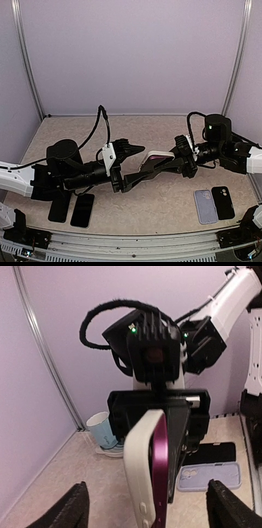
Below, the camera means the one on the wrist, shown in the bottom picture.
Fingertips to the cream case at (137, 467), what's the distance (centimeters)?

About 2.7 centimeters.

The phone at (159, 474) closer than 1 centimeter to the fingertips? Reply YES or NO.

NO.

